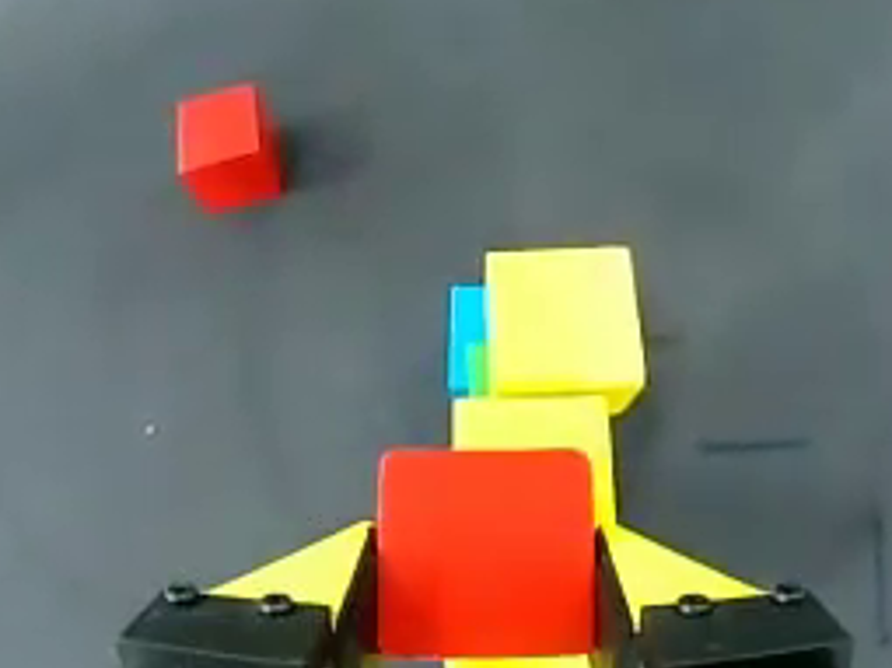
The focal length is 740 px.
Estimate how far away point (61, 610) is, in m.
0.194
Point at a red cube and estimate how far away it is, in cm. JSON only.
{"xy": [229, 148], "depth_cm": 23.1}
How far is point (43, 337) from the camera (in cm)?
23.3
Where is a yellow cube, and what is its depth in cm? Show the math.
Position in the image: (564, 306)
Opposite edges: (491, 328), (638, 328)
Size in pixels = 638 − 491 = 147 px
True size ≈ 2.9 cm
Depth = focal length × true size ÷ size in pixels = 740 × 2.9 ÷ 147 = 14.6 cm
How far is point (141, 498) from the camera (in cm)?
21.1
